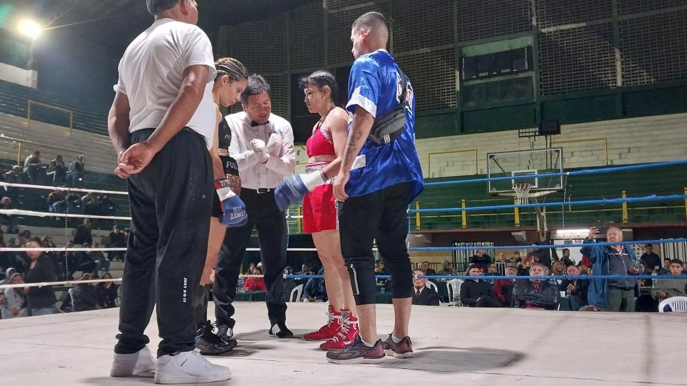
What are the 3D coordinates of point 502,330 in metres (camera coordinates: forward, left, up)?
(2.93, -0.86, -0.75)

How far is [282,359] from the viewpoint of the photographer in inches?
84.9

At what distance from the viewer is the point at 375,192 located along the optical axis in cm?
227

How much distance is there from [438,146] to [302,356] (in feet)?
43.8

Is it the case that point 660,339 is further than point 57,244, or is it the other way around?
point 57,244

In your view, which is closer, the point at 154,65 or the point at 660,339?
the point at 154,65

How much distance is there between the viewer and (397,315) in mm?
2311

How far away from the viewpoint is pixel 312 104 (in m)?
2.87

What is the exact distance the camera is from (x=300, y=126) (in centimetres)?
1585

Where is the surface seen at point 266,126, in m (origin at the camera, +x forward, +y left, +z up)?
(3.00, 0.42, 0.37)

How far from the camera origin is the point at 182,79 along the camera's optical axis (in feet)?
5.99

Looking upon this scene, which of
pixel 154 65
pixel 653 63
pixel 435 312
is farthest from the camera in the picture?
pixel 653 63

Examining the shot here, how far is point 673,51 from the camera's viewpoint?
12.9 metres

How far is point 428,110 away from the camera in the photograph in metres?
15.3

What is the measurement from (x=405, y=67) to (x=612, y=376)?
14.3 m

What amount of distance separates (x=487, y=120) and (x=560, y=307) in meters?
9.27

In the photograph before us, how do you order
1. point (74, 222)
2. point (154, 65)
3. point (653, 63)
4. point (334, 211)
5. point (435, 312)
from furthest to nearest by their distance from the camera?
point (653, 63) → point (74, 222) → point (435, 312) → point (334, 211) → point (154, 65)

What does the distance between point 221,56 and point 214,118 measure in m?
15.4

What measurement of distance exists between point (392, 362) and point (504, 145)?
13.0 metres

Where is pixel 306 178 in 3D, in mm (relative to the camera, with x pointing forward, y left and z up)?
(2344, 158, 61)

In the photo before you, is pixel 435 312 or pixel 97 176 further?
pixel 97 176

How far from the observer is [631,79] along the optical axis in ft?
43.6

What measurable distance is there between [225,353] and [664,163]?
334cm
